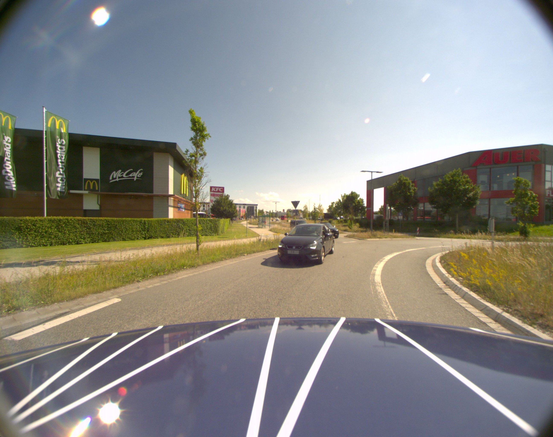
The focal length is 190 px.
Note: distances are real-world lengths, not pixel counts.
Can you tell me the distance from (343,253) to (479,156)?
34.8 m

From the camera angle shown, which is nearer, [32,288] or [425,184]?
[32,288]

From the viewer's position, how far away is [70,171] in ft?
62.9

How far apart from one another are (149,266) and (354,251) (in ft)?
30.9

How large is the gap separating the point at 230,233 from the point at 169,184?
8.56m

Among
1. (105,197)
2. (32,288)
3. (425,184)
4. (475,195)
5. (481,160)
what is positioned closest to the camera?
(32,288)

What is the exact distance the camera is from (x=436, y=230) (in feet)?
91.5

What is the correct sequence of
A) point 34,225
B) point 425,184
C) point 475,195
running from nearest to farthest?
point 34,225 < point 475,195 < point 425,184

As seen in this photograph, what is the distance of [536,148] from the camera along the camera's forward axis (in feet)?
87.1

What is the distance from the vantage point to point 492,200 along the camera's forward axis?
31.5 metres

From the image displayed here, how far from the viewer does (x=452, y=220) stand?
96.5 feet

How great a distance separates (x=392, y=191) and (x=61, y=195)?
141 ft

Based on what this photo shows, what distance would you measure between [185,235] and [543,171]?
4584 cm

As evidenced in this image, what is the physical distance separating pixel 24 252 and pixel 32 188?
15.3m

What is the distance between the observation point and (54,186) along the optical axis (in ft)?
51.1

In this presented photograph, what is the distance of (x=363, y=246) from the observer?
13.4 metres

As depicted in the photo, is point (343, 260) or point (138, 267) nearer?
point (138, 267)

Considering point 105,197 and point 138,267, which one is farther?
point 105,197

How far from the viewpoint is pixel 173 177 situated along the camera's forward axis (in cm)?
2194

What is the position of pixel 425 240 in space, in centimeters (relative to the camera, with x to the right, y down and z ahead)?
(1421, 188, 1862)

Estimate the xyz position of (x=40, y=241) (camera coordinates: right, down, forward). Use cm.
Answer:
(-1264, 112, 1036)

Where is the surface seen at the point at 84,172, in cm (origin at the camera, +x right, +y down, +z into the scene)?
(-1926, -484, 1939)

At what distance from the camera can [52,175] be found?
15.6m
